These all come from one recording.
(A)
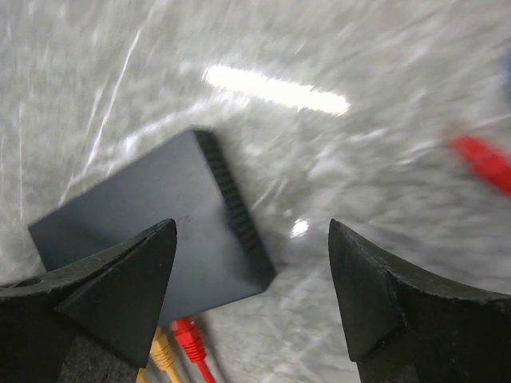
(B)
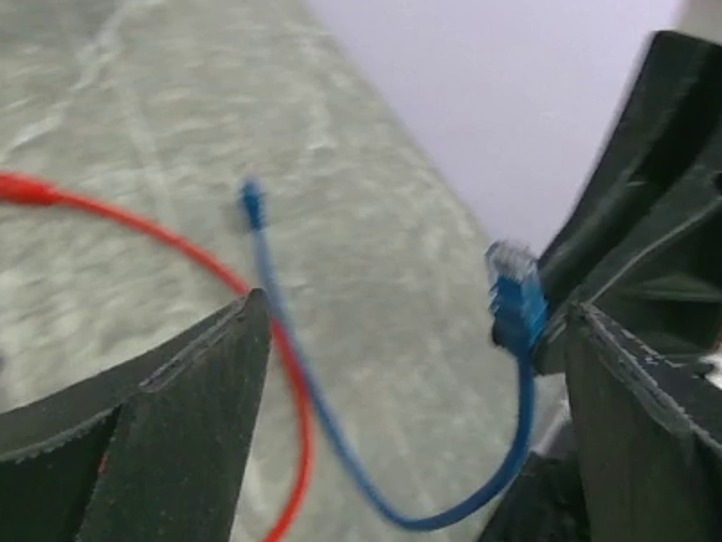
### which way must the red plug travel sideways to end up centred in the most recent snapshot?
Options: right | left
right

